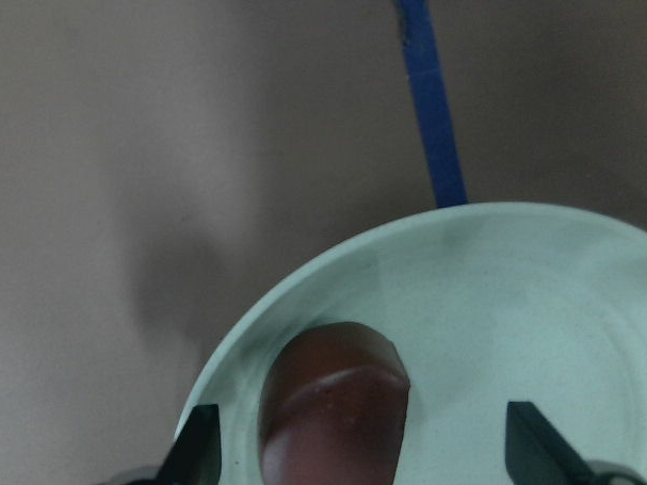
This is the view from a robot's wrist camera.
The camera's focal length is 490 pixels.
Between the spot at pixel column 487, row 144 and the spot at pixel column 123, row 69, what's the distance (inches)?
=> 4.5
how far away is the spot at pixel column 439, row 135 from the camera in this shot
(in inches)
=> 6.1
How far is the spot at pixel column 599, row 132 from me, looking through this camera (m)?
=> 0.158
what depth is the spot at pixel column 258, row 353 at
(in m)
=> 0.160
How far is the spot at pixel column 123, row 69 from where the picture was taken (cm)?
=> 14.6
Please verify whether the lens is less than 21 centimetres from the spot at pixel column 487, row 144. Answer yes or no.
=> yes
